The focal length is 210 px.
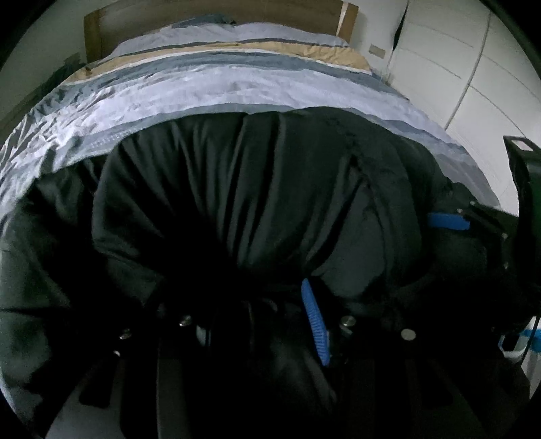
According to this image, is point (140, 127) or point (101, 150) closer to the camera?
point (101, 150)

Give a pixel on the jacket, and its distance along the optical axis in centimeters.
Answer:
[253,189], 10.5 centimeters

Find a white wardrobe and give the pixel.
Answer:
(473, 68)

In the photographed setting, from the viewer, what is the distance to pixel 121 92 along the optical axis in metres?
0.33

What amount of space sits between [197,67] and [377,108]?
19.58 inches

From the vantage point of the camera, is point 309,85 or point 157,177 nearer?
point 157,177

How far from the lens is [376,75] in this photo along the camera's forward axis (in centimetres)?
113.2

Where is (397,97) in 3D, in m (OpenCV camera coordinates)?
(0.513, -0.520, 0.592)

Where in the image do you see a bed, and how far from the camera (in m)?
(237, 84), 0.359 m

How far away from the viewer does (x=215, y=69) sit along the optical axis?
1.403 feet

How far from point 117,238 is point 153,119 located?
0.26 m

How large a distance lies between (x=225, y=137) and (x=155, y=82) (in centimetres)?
47.5

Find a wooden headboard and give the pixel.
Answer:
[253,11]

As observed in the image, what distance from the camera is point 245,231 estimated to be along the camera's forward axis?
10.7cm

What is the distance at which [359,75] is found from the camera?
691 mm

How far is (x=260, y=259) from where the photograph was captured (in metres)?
0.11

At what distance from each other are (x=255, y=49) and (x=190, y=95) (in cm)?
68.2

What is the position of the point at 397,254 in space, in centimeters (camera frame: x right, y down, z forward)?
(6.5, 1.4, 9.1)

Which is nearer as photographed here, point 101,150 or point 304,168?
point 304,168

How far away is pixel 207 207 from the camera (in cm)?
10.8

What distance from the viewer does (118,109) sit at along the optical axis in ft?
0.90
